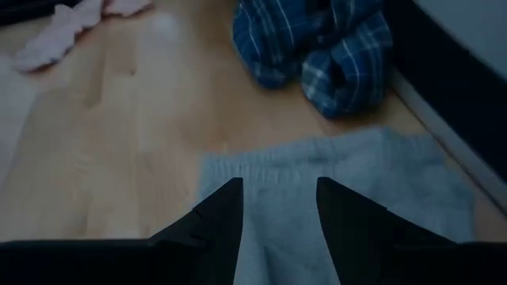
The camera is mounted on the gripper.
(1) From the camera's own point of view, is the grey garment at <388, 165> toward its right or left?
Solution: right
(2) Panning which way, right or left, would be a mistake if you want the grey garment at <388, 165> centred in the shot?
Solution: left
